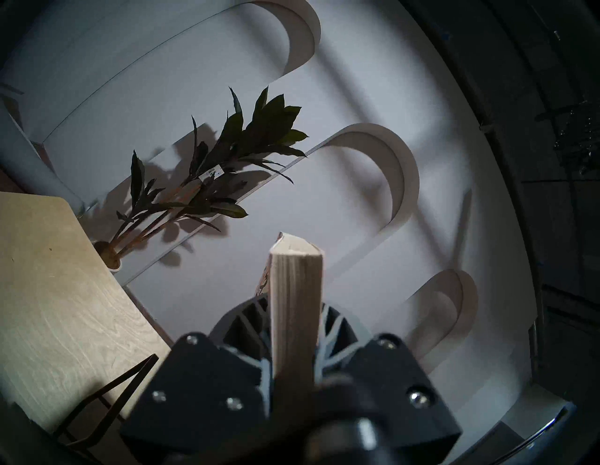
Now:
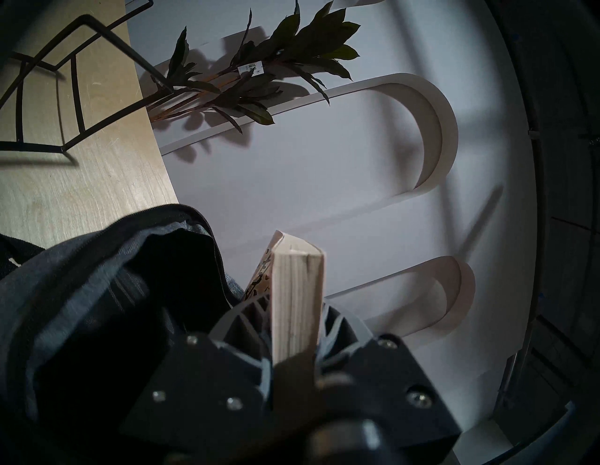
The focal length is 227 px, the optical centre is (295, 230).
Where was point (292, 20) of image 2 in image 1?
[236, 118]
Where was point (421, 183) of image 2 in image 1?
[396, 212]
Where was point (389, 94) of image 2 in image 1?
[341, 145]
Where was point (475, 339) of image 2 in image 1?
[492, 329]
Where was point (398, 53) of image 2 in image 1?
[340, 107]
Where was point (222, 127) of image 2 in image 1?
[198, 228]
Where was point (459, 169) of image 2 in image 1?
[426, 191]
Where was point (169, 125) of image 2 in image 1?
[147, 243]
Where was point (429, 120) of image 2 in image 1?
[384, 154]
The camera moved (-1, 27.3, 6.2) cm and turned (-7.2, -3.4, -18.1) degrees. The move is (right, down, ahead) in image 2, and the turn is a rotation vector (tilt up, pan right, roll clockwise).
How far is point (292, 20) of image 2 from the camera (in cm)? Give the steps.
Match in image 1: (236, 118)
Lens distortion: too large to triangulate
Estimated depth ≈ 93.4 cm
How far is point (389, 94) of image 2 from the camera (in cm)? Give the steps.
Match in image 1: (341, 145)
Lens distortion: too large to triangulate
Estimated depth ≈ 148.8 cm
